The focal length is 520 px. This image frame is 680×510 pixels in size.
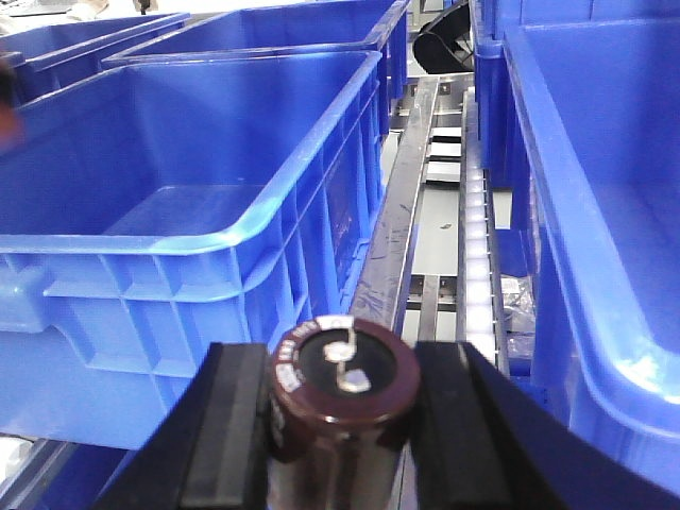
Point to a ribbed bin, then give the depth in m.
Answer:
(192, 267), 0.231 m

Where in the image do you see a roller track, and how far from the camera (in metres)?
[478,267], 0.505 metres

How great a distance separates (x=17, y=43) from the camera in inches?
36.48

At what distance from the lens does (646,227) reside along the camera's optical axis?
48.3 cm

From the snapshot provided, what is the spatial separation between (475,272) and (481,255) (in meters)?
0.030

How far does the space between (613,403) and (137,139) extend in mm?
595

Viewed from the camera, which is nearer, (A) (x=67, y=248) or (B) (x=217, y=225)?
(A) (x=67, y=248)

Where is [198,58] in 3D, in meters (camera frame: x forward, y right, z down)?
(0.602, -0.159, -0.202)

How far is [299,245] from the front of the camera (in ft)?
0.975

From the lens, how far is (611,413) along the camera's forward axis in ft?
0.488

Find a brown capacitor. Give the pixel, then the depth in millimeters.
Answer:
(345, 376), 94 millimeters

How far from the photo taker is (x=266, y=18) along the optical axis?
0.980 meters

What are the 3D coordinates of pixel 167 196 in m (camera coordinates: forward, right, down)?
(0.660, -0.213, -0.053)

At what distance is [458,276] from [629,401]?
359 millimetres

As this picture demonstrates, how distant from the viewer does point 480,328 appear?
16.91 inches

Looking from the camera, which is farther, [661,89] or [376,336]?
[661,89]

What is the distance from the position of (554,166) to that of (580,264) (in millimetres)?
78

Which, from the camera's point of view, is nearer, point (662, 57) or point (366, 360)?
point (366, 360)

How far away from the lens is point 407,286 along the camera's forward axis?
471 mm

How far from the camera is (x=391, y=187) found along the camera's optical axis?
59.7 cm
